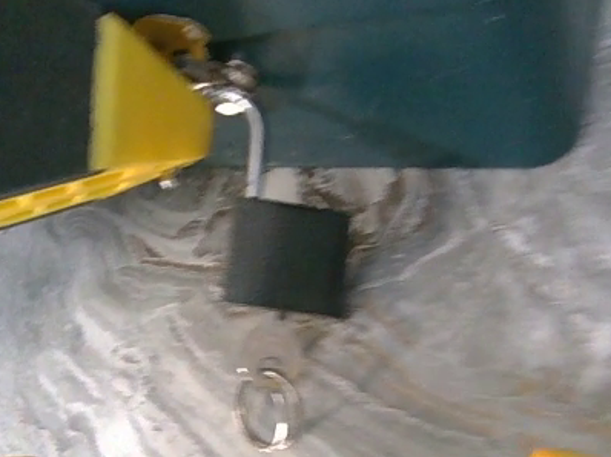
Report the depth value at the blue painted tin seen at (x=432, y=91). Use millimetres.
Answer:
143 mm
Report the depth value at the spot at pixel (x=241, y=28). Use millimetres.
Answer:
143 mm
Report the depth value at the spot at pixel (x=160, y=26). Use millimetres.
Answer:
148 mm
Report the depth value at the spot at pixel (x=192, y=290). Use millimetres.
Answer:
189 mm
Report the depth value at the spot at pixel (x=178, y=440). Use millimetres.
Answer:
164 mm
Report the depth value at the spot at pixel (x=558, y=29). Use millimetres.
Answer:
129 mm
